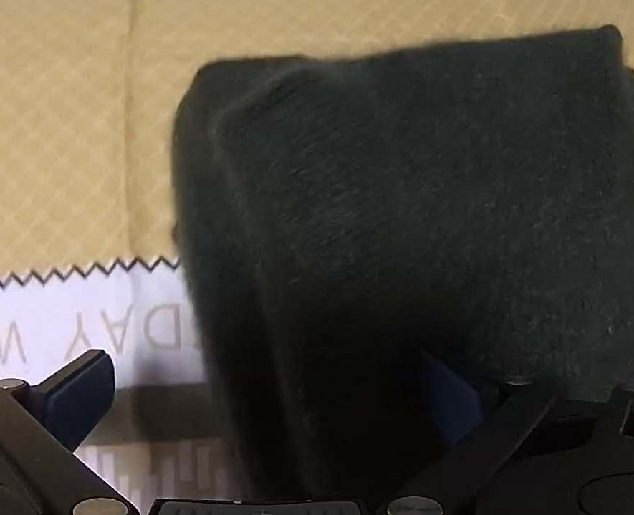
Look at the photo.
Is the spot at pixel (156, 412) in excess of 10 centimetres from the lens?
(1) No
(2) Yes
2
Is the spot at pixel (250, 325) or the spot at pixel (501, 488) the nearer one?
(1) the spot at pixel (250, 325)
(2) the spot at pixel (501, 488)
2
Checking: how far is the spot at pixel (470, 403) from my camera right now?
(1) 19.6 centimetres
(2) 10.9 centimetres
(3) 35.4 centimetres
2
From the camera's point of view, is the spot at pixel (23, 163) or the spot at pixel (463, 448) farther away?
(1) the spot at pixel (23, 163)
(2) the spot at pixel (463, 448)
1
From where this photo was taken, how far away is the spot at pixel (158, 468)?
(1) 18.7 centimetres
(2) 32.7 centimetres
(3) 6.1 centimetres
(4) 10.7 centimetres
1
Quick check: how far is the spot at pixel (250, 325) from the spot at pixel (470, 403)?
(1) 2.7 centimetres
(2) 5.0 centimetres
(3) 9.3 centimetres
3
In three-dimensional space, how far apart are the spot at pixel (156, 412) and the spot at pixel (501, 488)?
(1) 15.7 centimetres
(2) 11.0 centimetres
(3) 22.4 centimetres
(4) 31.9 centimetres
1
